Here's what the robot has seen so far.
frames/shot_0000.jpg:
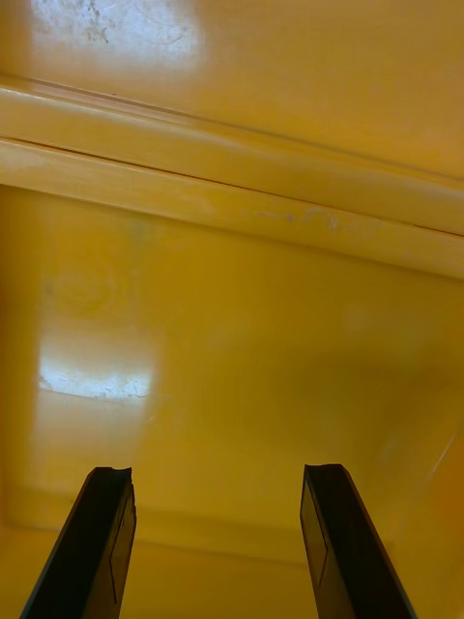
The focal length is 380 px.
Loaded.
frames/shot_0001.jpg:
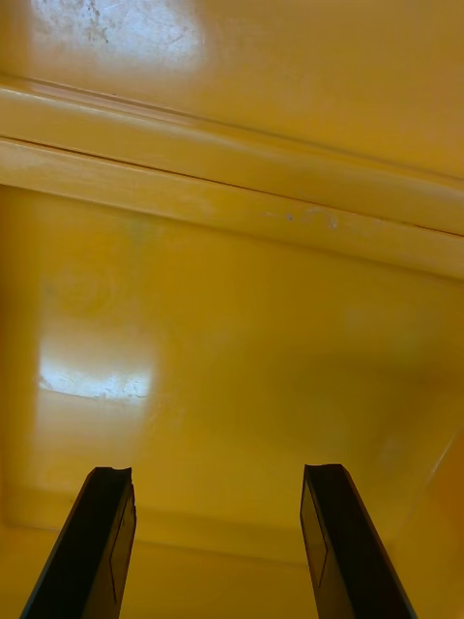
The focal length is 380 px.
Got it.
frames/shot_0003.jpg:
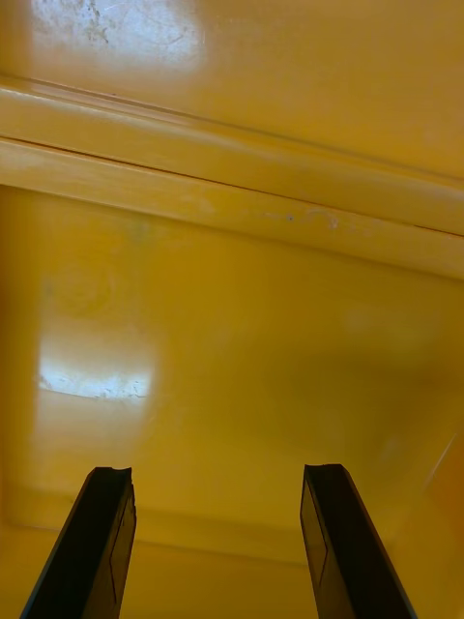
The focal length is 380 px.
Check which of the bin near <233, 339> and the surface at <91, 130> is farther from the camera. the bin near <233, 339>
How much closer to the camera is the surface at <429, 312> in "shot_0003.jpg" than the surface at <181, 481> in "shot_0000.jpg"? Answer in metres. 0.055 metres
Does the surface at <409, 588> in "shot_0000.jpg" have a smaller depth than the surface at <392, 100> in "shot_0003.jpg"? no
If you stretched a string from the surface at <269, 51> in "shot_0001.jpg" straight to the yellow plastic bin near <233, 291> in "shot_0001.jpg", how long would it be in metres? 0.116 metres
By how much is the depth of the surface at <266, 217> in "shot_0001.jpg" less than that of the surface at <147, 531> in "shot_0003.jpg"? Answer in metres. 0.161 metres
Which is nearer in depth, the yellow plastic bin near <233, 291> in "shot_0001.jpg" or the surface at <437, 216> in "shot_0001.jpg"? the surface at <437, 216> in "shot_0001.jpg"
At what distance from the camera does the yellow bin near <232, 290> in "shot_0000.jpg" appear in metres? 0.212 metres
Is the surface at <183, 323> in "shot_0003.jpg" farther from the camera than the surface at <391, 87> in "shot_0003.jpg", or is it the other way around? the surface at <183, 323> in "shot_0003.jpg"
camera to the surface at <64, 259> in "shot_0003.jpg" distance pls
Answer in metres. 0.206 metres
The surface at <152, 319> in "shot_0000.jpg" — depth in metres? 0.220 metres
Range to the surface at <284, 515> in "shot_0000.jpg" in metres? 0.282 metres
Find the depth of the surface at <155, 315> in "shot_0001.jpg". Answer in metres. 0.218 metres
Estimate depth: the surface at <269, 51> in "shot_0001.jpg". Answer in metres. 0.167 metres
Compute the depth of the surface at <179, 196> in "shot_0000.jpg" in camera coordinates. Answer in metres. 0.129 metres
